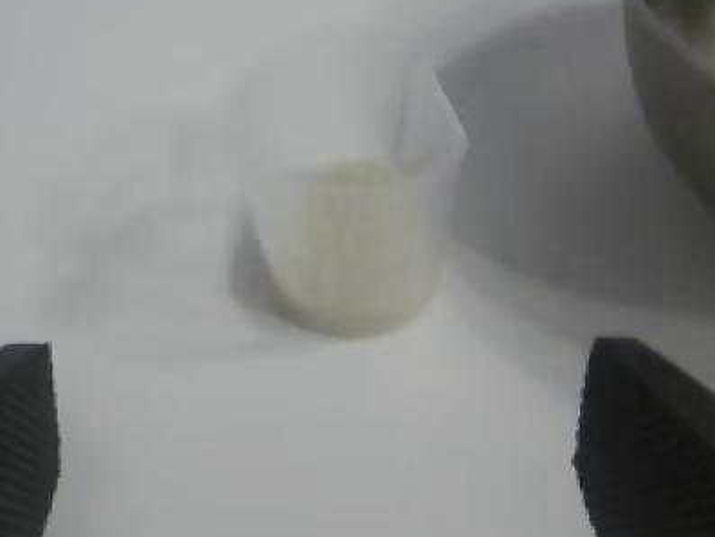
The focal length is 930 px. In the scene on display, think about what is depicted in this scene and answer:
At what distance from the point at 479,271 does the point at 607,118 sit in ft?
0.271

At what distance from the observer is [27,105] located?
372 millimetres

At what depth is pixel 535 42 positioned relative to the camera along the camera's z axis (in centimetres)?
37.1

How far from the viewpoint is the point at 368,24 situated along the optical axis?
0.390 meters

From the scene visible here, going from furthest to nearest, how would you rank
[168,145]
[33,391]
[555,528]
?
[168,145] → [555,528] → [33,391]

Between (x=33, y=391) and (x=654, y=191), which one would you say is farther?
(x=654, y=191)

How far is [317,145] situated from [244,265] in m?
0.048

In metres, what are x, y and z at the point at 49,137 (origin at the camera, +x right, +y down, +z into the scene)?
(-0.121, -0.051, 0.360)

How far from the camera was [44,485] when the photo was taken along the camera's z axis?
119 millimetres

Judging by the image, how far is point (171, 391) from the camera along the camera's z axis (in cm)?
28.7

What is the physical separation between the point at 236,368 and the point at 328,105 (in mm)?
92

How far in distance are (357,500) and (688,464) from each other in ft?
0.577

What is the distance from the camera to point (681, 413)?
100 mm

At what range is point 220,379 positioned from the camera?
28.9cm

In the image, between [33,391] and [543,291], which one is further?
[543,291]

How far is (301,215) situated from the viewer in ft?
0.844

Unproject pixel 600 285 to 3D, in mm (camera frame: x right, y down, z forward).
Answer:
(76, 5, 298)

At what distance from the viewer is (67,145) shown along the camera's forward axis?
35.7 cm

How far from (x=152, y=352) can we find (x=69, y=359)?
0.086 ft

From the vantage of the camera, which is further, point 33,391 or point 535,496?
point 535,496

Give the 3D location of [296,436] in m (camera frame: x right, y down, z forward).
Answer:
(-0.018, 0.049, 0.275)

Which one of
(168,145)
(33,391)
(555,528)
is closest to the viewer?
(33,391)

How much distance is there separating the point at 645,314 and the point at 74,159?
214 millimetres
